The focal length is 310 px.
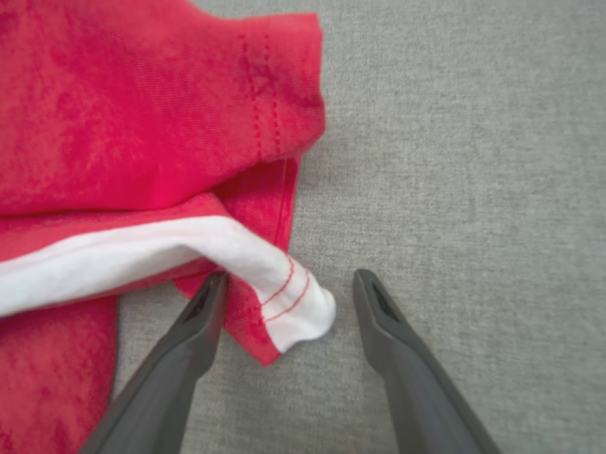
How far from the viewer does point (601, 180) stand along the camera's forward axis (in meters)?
0.102

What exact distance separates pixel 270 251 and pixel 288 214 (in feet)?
0.103

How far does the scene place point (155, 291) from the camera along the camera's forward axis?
107 mm

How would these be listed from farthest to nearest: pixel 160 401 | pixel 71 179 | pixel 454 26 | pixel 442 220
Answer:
pixel 454 26, pixel 442 220, pixel 71 179, pixel 160 401

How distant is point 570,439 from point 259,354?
0.087 metres

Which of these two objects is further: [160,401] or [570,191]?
[570,191]

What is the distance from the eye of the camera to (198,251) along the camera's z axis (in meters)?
0.077

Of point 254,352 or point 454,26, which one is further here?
point 454,26

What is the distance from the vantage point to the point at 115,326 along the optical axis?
104mm

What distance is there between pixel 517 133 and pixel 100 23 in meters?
0.130

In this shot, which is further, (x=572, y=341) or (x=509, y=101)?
(x=509, y=101)

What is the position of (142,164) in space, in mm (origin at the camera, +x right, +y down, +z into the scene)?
(-47, -18, 88)

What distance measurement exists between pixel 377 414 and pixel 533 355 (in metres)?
0.047

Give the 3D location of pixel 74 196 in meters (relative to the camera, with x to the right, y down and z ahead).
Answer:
(-0.065, -0.009, 0.085)

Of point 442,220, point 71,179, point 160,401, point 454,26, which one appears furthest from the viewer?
point 454,26

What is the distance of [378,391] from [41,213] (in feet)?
0.368

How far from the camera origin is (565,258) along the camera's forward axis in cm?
9.7

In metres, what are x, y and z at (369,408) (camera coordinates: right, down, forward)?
(0.019, 0.053, 0.092)

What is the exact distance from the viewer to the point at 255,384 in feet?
0.318

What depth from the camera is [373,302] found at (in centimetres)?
8.7

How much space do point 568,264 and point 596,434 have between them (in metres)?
0.046

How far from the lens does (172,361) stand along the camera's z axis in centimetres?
6.8

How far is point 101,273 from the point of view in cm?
7.4
